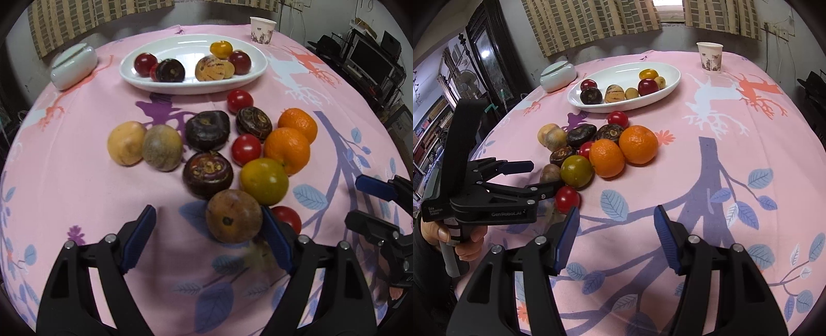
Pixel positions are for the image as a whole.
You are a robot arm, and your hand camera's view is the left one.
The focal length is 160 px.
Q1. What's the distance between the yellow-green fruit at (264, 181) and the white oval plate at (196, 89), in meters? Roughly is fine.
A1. I'd say 0.13 m.

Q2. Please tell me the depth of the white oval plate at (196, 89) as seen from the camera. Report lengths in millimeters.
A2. The depth is 170 mm.

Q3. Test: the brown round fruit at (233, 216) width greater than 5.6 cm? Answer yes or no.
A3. no

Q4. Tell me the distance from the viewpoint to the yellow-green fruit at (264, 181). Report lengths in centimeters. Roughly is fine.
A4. Estimated at 11 cm.

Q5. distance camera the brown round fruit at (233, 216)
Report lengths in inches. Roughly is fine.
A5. It's 4 in away.

